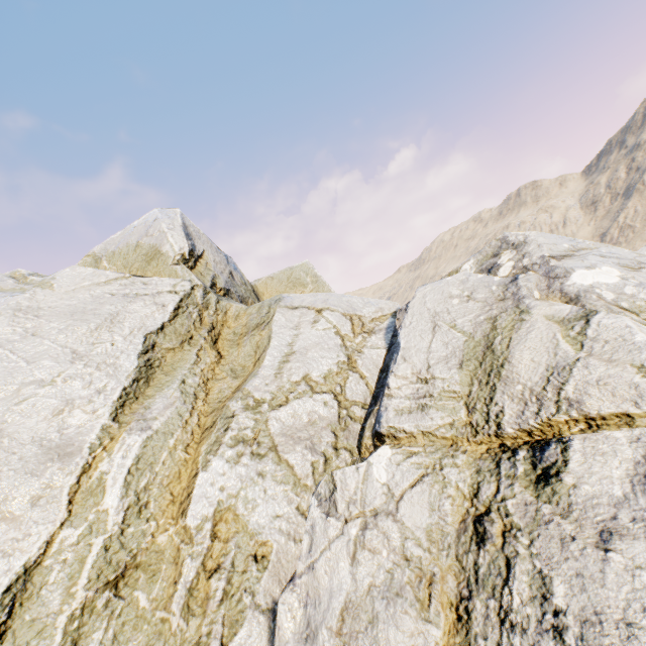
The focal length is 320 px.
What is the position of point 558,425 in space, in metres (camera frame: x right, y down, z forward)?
(2.54, 1.11, 3.49)

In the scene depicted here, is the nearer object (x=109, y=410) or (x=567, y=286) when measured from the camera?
(x=567, y=286)

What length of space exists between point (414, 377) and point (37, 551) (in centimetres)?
577

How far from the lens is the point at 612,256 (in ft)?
16.4

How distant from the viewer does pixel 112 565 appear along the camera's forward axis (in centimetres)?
456

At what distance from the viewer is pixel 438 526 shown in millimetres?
3842

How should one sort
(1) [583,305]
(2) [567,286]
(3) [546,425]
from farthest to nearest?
(2) [567,286]
(1) [583,305]
(3) [546,425]

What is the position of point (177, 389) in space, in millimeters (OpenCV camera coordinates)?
(-3006, 1362, 6656)

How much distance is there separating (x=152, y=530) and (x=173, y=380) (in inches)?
109

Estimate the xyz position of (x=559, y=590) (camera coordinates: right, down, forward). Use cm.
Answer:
(200, 226, 272)

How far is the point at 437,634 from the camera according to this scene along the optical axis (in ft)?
10.7

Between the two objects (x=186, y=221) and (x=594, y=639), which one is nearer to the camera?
(x=594, y=639)

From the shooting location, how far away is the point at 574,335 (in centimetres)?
391

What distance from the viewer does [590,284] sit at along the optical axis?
453 cm

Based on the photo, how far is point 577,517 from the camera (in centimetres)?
290

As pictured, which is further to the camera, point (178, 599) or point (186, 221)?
point (186, 221)

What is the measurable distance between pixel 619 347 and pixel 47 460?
25.5 feet

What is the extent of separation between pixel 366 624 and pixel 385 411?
2559mm

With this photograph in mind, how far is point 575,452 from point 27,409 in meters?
7.80

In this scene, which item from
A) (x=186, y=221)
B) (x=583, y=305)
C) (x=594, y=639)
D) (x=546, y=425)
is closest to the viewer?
(x=594, y=639)

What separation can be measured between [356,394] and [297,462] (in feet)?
6.34

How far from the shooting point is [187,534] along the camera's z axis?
4891 millimetres

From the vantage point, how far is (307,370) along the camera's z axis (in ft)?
23.5
